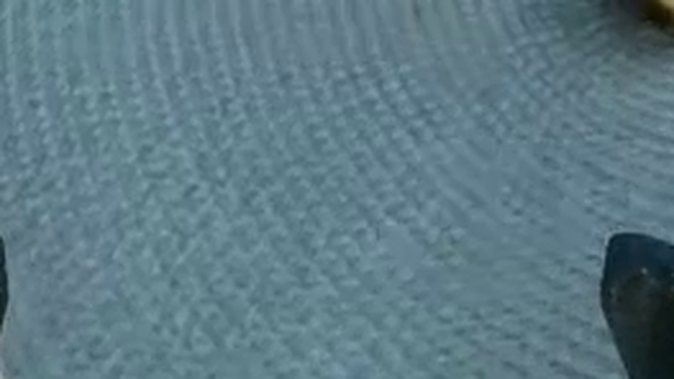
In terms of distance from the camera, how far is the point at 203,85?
0.617 feet

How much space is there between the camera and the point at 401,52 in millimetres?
206

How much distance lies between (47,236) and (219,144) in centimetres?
4.2

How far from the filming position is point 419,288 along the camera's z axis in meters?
0.178

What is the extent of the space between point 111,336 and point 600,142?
123 mm

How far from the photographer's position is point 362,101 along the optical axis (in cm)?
19.7

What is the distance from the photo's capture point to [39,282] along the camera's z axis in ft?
0.519

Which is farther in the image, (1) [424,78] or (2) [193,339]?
(1) [424,78]

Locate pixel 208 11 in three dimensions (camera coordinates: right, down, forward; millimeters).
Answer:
(-31, -43, 198)

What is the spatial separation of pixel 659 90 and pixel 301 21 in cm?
9.2

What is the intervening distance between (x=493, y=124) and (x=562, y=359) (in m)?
0.056

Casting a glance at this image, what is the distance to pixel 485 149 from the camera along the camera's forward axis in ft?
0.652

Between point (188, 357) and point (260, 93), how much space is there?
0.064 m

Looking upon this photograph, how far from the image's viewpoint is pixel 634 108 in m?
0.215

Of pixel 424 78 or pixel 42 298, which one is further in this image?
pixel 424 78

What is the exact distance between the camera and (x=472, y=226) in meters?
0.188

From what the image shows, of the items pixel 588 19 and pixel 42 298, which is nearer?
pixel 42 298

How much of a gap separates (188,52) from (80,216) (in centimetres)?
4.9

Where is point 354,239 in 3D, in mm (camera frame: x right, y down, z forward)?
(3, 10, 180)

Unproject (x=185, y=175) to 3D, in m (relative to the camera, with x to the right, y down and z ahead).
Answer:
(-0.033, -0.003, 0.177)

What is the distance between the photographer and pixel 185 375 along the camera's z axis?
0.518 ft
